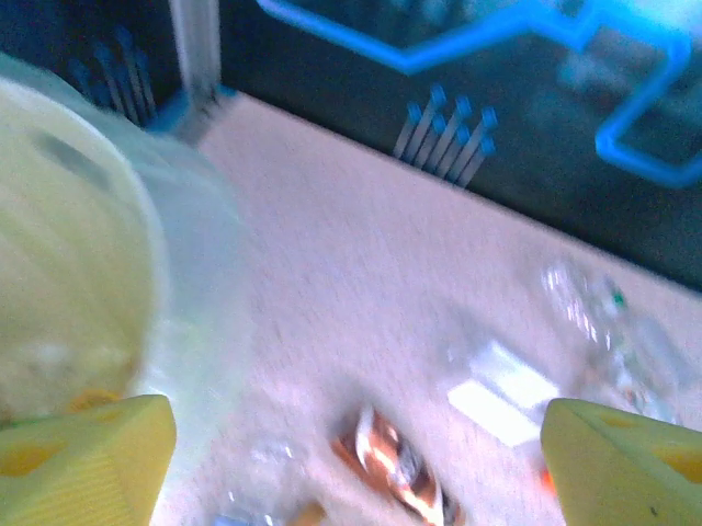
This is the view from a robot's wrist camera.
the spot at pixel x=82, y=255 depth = 0.32 m
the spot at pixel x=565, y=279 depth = 0.52 m
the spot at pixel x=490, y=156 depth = 0.60 m
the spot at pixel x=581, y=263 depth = 0.64 m
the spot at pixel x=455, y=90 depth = 0.55 m
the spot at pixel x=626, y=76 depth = 0.47 m
